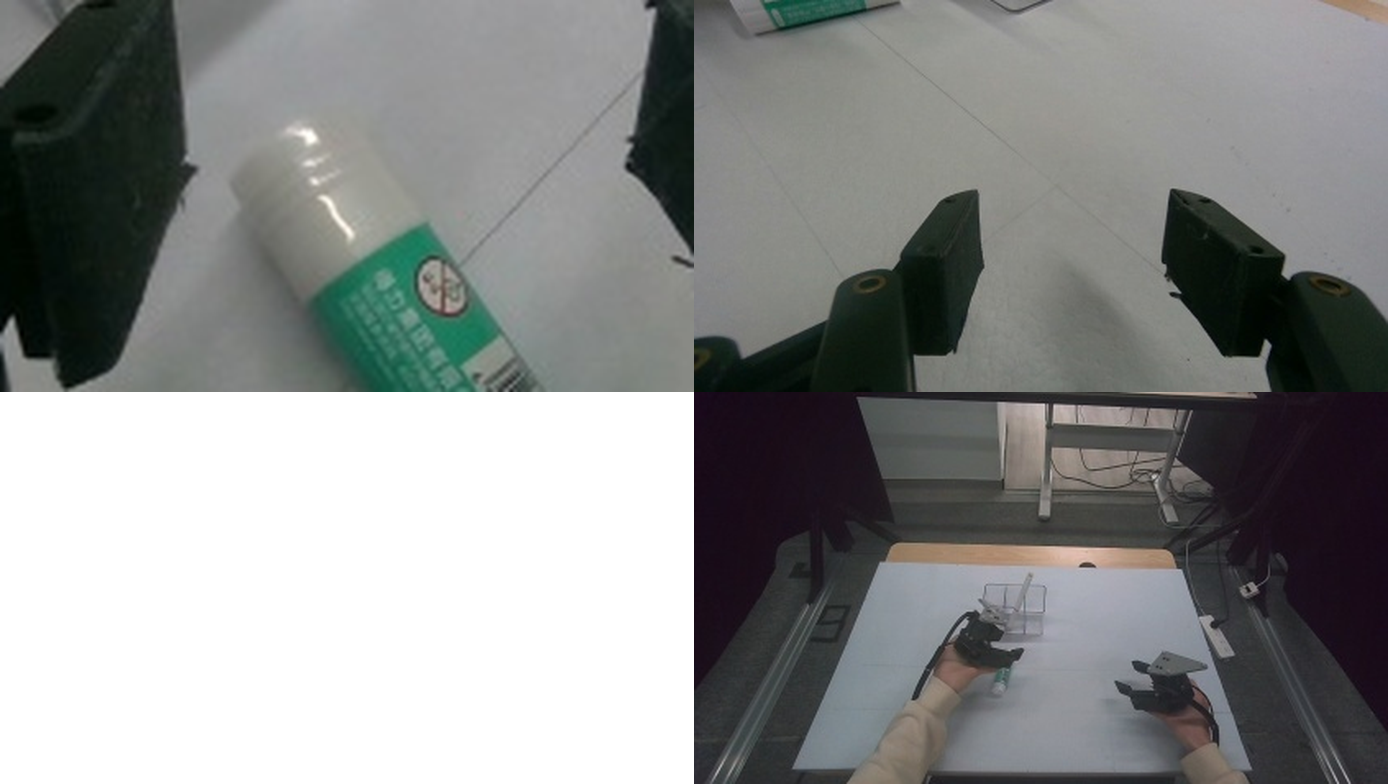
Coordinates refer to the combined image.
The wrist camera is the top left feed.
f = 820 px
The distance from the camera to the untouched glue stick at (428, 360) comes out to 13 cm.
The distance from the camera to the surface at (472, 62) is 17 cm.
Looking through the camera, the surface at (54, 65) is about 9 cm away.
